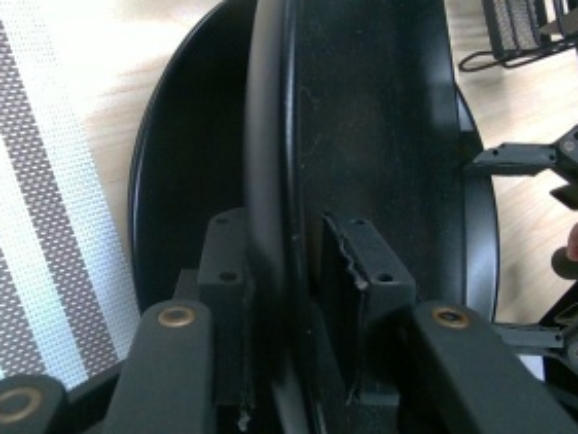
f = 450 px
distance from camera to the spot at (x=13, y=278)? In mm, please.
133 mm
what is distance of the spot at (x=509, y=210) to the camera
In mm, please.
355 mm
Under 200 mm from the camera, the spot at (x=23, y=13)? Reply YES or NO.
YES
Checking: how far is the spot at (x=13, y=278) from the spot at (x=23, y=13)? In mm, please.
88 mm
